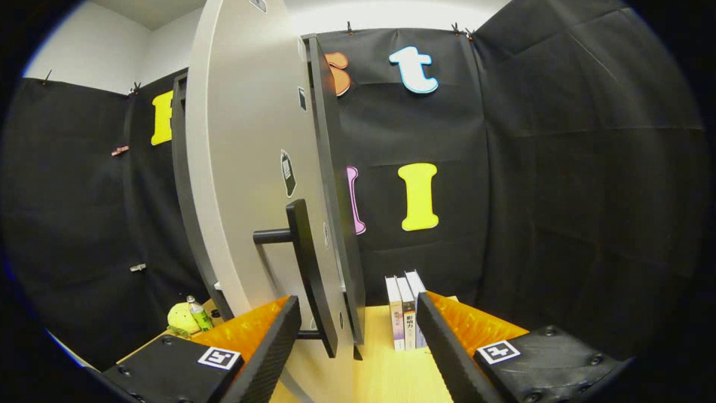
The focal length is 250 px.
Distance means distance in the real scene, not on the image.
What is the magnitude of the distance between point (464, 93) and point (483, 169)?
0.357 meters

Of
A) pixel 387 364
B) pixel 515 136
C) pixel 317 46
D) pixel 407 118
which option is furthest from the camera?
pixel 407 118

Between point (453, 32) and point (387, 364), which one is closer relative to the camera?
point (387, 364)

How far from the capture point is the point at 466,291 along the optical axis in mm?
977

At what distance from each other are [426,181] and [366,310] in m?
0.589

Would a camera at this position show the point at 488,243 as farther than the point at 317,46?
Yes

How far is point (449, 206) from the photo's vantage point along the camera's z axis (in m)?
0.919

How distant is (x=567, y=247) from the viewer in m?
0.559

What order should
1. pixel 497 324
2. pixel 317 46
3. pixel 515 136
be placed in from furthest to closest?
pixel 515 136 > pixel 317 46 > pixel 497 324

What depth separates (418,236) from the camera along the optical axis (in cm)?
95.2

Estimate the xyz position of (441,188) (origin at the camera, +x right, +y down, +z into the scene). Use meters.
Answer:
(0.320, -0.055, 0.911)

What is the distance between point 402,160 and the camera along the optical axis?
90.2cm

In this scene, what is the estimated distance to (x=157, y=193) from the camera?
2.736 ft

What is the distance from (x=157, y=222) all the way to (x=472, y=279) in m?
1.446

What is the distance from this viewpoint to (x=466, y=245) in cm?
94.1

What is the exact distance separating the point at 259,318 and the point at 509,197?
933 mm

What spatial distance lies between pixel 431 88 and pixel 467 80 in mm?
169

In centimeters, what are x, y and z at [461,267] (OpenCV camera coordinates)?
(44.2, 32.9, 95.9)

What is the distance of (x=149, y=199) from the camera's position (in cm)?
82.4

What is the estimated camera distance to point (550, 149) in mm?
591

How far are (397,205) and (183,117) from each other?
0.788 meters

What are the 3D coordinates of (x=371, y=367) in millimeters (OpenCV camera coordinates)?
(36, 509, 512)

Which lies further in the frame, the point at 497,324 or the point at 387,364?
the point at 387,364
